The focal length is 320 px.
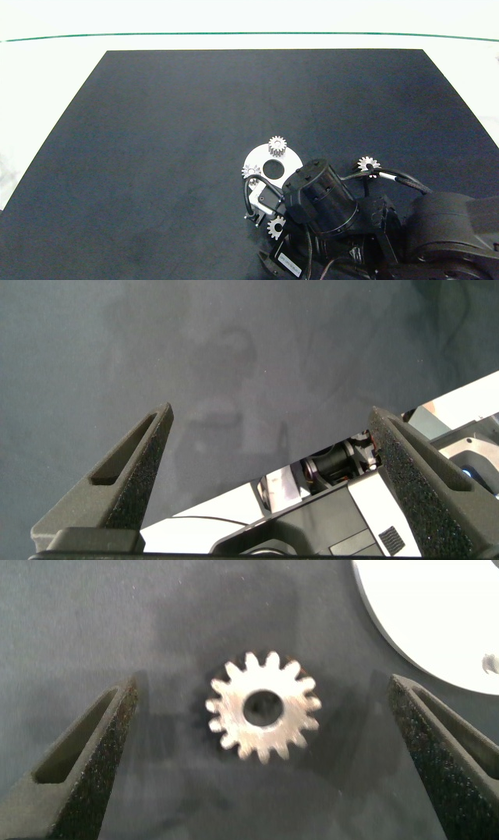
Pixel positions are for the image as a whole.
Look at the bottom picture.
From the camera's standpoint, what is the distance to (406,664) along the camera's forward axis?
139 millimetres

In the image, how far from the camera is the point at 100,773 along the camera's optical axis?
0.291 feet

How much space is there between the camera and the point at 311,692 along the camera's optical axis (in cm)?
14.0

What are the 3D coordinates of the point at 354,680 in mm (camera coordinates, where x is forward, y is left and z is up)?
(141, -45, 8)

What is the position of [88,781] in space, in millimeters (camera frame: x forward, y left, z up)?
(80, 41, -21)

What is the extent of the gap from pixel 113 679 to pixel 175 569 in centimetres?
5.4

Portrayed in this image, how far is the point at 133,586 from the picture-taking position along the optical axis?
13.0cm

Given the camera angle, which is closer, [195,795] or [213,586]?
[213,586]

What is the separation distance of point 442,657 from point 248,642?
77 mm

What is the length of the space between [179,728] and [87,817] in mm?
68

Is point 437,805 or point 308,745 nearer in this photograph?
point 437,805

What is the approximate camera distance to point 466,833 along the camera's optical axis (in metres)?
0.083

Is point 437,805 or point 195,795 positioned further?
point 195,795

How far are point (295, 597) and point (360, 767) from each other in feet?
0.268

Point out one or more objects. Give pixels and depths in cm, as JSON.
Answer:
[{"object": "smaller gear", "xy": [263, 707], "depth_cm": 12.5}]

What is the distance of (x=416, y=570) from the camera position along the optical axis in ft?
0.403

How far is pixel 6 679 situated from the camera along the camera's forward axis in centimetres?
13.9

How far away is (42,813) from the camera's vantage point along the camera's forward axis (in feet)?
0.217
